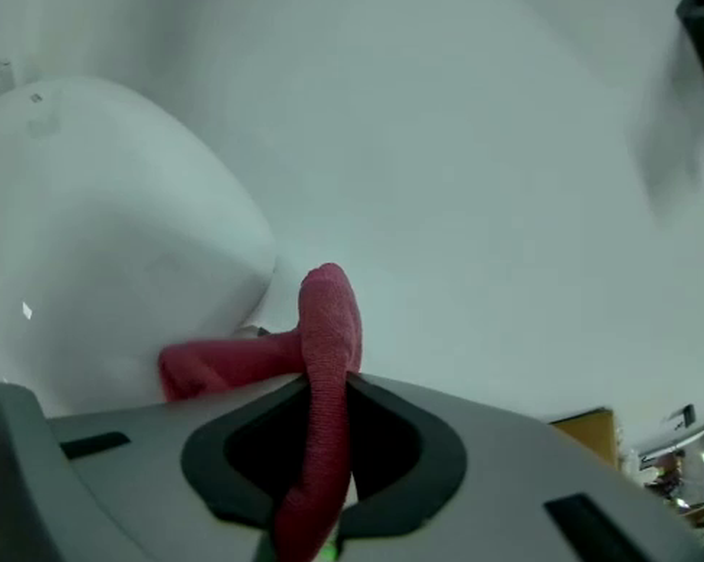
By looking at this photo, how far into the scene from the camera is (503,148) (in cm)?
17.2

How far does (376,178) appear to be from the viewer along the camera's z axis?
234mm

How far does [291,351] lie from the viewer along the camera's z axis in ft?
0.36

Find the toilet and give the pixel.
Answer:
[112, 241]

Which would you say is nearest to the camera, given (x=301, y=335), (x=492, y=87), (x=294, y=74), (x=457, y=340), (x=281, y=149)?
(x=301, y=335)

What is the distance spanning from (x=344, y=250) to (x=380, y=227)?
0.227ft

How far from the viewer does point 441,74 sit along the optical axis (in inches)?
5.67

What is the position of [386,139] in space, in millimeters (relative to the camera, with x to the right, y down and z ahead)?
(39, -146, 201)

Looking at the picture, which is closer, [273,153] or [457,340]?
[273,153]

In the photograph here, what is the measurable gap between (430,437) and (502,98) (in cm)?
25.3

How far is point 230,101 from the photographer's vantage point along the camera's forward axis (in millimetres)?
202

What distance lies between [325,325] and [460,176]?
20.8 centimetres

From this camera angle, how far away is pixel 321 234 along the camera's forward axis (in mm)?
313

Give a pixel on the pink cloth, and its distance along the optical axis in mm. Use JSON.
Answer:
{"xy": [324, 386], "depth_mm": 94}

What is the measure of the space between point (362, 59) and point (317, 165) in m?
0.13

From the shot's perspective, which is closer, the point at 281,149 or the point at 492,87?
the point at 492,87

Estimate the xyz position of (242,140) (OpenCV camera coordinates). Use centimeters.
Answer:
(-14.6, -18.9, 23.9)

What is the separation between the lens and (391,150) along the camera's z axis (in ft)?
0.68

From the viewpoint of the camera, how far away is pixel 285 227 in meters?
0.32
